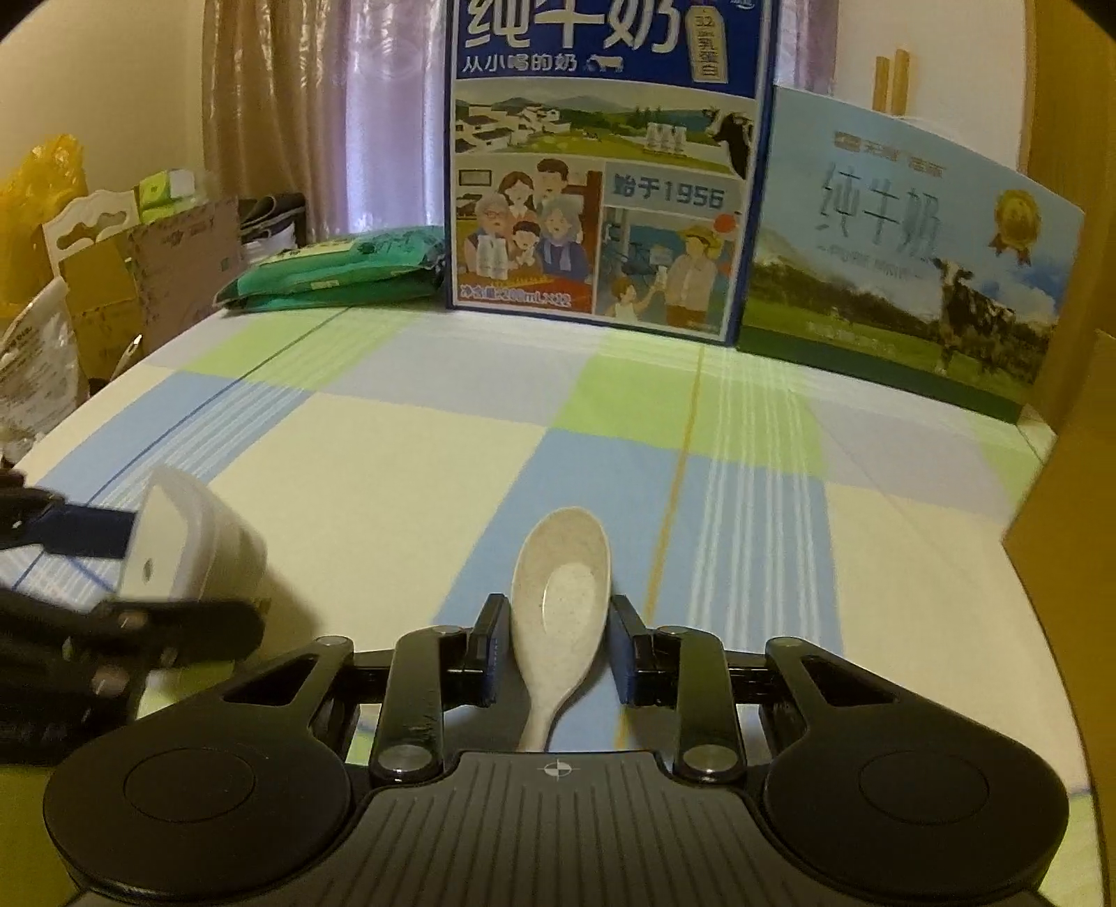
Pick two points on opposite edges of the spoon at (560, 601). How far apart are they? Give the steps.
True size ≈ 5.8 cm
Edges: (560, 509), (560, 707)
Size in pixels = 707 − 509 = 198 px
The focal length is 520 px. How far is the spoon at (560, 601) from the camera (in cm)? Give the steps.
Depth = focal length × true size ÷ size in pixels = 520 × 5.8 ÷ 198 = 15.2 cm
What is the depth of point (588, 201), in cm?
32.6
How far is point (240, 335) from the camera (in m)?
0.362
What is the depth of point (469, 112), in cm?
29.8
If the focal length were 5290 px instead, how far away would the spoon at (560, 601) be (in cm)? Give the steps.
Depth = focal length × true size ÷ size in pixels = 5290 × 5.8 ÷ 198 = 155.0 cm
